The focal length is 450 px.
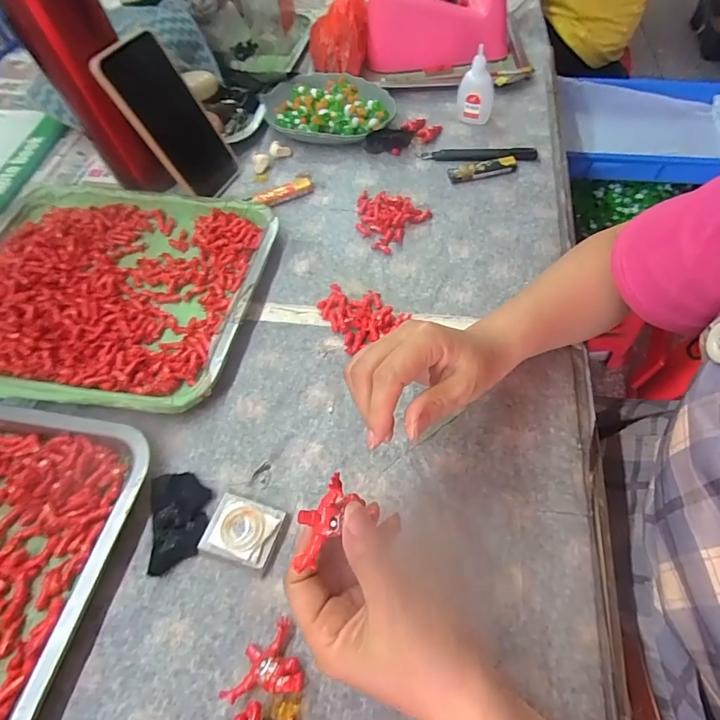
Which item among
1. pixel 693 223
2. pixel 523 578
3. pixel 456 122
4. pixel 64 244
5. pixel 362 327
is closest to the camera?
pixel 693 223

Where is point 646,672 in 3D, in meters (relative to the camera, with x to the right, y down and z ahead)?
(0.210, 0.224, 0.333)

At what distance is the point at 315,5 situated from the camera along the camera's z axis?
70.9 centimetres

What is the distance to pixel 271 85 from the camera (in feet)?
1.857

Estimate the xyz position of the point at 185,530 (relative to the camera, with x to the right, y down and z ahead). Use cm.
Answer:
(-12.3, 11.9, 34.7)

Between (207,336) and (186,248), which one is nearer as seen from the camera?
(207,336)

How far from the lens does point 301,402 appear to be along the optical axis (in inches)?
15.38

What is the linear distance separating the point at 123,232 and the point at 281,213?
0.169m

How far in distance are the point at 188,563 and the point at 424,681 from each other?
19.0 centimetres

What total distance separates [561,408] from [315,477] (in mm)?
206

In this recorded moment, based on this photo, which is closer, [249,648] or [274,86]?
[249,648]

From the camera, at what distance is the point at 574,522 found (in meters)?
0.323

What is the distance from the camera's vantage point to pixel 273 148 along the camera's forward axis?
1.741ft

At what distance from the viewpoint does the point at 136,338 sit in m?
0.425

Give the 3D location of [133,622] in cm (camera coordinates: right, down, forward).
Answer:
(-14.8, 17.0, 33.1)

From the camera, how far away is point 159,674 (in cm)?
31.6

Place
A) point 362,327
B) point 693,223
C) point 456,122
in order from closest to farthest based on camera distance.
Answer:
point 693,223
point 362,327
point 456,122

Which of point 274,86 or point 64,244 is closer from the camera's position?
point 64,244

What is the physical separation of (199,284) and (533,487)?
0.356 m

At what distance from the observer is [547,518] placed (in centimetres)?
32.6

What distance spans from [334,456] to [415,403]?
13.4cm

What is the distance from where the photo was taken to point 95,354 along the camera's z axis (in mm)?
419

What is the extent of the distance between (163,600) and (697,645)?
34.5 centimetres
